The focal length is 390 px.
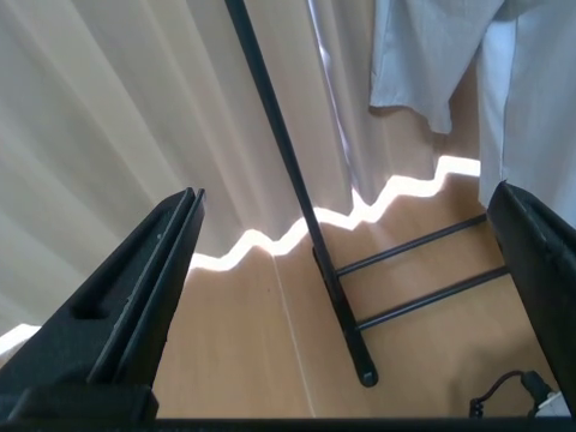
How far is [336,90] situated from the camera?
2.486 feet

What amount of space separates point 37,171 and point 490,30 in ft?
2.639

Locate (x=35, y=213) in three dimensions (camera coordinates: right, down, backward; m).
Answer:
(-0.509, -0.006, -0.822)

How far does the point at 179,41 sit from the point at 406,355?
27.95 inches

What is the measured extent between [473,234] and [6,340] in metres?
1.227

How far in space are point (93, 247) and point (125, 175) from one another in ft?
0.697

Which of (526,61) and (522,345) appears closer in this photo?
(526,61)

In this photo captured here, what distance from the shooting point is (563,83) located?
44.7 centimetres

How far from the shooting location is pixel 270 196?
87.5cm

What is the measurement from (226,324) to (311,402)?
0.288 m

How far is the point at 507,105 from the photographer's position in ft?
1.870

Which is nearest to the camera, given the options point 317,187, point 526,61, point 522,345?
point 526,61

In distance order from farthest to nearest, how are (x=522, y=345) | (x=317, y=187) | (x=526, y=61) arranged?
(x=317, y=187) > (x=522, y=345) > (x=526, y=61)

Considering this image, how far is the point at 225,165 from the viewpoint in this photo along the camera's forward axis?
820 mm

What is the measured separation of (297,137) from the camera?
82.0 cm

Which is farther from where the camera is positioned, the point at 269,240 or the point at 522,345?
the point at 269,240

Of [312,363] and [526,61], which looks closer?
[526,61]

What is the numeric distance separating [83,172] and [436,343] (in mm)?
777

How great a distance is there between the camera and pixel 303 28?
66.6 centimetres

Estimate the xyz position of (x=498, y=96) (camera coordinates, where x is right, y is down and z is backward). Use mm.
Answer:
(323, -183, -568)

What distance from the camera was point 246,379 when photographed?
844mm

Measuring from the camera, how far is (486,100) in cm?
58.5

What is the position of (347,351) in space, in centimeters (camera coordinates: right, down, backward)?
(12.7, 28.4, -81.0)
